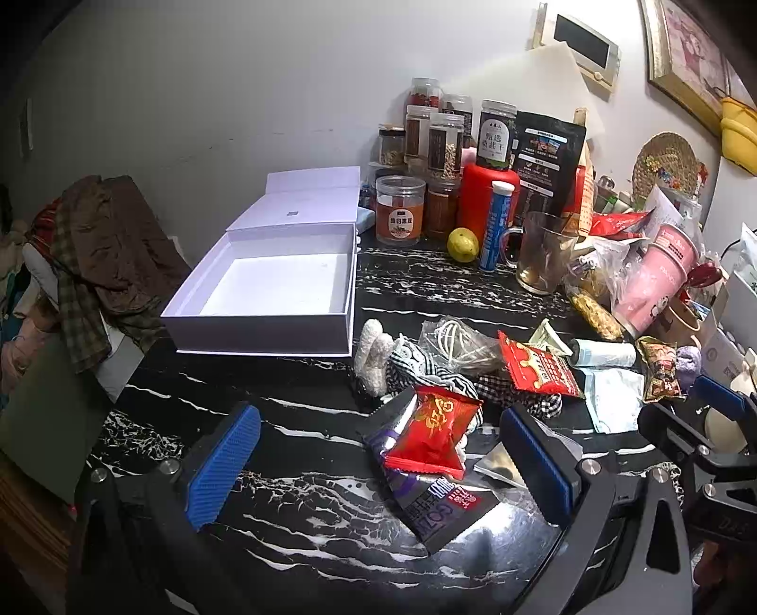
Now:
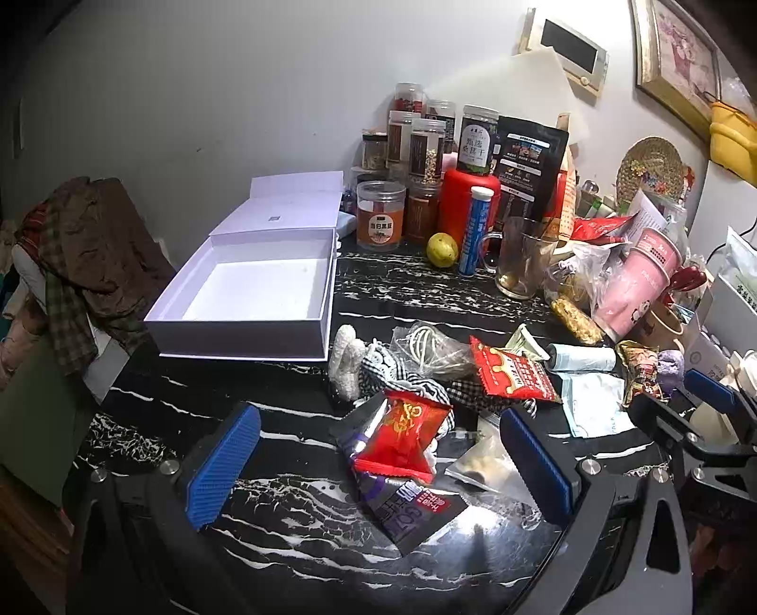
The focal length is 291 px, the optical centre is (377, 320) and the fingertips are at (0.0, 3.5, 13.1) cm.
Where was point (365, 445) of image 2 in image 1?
[395, 442]
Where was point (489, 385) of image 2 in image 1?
[517, 379]
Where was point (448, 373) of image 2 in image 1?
[476, 367]
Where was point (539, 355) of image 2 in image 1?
[562, 350]
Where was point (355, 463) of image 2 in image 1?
[385, 460]
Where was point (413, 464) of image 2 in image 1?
[445, 460]
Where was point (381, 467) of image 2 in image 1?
[412, 464]
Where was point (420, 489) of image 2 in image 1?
[452, 486]
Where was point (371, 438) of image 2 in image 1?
[402, 434]
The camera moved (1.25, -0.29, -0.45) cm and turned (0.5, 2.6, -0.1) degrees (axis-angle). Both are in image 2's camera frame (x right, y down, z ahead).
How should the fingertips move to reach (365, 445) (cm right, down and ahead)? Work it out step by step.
Same point in image 1: (395, 442)
Lens distortion: too large to triangulate
Estimated depth: about 18.9 cm
Right of the camera: about -0.8 cm
Down from the camera: about 8.8 cm
From the fingertips = (right, down, depth) - fingertips = (-0.8, 8.8, 18.9) - (0.0, 3.5, 13.1) = (-0.8, 5.3, 5.8) cm
Is that point where the fingertips would close? no
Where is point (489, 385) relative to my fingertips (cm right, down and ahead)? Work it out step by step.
Same point in image 1: (517, 379)
Lens distortion: too large to triangulate
Estimated depth: about 22.4 cm
Right of the camera: about 9.3 cm
Down from the camera: about 5.4 cm
From the fingertips = (right, down, depth) - fingertips = (9.3, 5.4, 22.4) - (0.0, 3.5, 13.1) = (9.3, 1.9, 9.3) cm
Is that point where the fingertips would close? no
